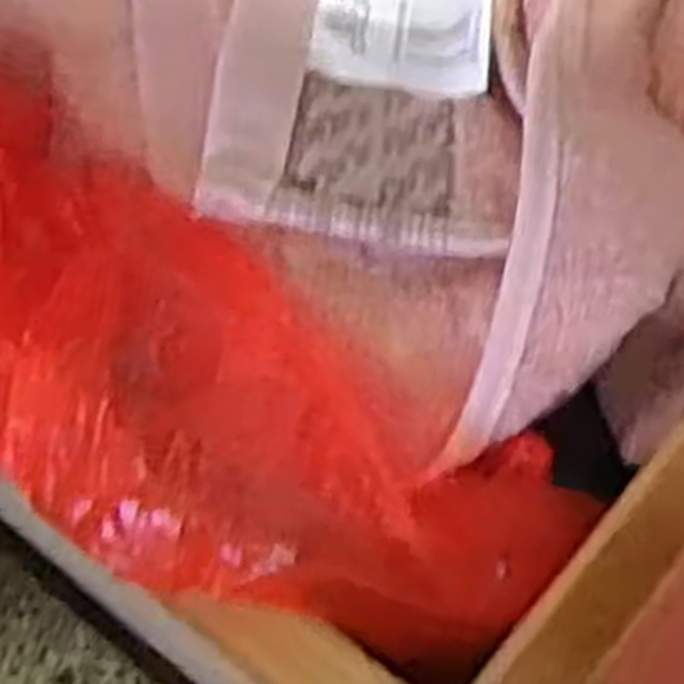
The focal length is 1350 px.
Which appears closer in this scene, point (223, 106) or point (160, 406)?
point (160, 406)

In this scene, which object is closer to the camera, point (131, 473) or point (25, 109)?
point (131, 473)

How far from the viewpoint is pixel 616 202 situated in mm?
259

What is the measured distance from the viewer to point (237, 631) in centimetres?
24.7

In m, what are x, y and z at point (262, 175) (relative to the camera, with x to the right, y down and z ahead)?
(-0.015, -0.032, 0.259)

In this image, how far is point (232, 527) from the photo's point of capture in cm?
23.1

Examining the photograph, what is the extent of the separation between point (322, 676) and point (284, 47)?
0.421 ft

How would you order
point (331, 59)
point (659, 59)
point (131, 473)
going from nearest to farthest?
point (131, 473)
point (331, 59)
point (659, 59)

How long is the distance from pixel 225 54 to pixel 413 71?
3.9 centimetres

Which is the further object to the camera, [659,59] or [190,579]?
[659,59]

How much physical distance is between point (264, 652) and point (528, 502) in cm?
6.0

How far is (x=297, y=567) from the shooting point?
0.23 m

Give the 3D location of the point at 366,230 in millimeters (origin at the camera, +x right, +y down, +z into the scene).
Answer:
(5, -21, 257)

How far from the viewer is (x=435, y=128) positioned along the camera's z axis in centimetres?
27.5

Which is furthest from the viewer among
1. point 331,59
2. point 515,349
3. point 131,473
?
point 331,59

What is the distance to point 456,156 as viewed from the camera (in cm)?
27.0

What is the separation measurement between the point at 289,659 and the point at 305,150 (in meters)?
0.10

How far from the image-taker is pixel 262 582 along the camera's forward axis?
9.23 inches

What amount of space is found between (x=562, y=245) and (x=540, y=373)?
24 millimetres

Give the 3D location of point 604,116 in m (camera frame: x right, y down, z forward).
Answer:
(0.054, -0.046, 0.279)

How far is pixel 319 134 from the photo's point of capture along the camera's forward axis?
26.9cm

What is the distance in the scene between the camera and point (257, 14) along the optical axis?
0.29 m

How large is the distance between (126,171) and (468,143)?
0.231ft
